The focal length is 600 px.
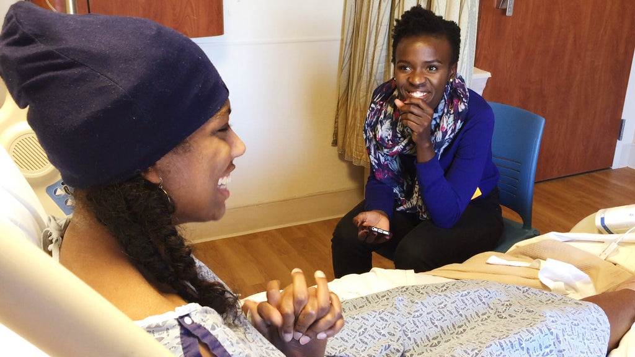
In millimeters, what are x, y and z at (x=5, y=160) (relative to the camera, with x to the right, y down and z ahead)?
(-566, -32, 1090)

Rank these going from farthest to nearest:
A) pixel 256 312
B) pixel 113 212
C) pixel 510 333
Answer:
pixel 510 333 → pixel 256 312 → pixel 113 212

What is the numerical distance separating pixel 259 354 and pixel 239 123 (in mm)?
1832

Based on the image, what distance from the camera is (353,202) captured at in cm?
300

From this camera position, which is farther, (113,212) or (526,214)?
(526,214)

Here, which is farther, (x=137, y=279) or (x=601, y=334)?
(x=601, y=334)

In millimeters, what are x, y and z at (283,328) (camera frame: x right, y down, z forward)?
(-52, 232, 931)

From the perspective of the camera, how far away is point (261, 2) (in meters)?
2.44

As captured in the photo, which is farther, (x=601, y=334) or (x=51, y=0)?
(x=51, y=0)

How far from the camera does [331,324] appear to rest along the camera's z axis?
36.4 inches

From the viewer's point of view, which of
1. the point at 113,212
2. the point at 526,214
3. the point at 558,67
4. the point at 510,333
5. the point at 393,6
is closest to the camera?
the point at 113,212

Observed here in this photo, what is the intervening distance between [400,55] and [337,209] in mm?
1333

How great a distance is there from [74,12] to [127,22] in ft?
3.14

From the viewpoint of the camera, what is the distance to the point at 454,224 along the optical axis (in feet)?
5.90

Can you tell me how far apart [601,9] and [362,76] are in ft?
4.86

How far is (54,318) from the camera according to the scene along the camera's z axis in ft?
0.78

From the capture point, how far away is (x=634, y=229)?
159cm

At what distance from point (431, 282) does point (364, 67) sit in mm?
1251

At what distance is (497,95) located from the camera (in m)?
3.07

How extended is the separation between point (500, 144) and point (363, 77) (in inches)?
29.1

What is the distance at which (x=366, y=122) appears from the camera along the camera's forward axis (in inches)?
76.9

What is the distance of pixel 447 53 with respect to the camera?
1.75 m

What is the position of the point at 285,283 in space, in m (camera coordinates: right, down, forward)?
(-0.13, 0.41, 2.36)
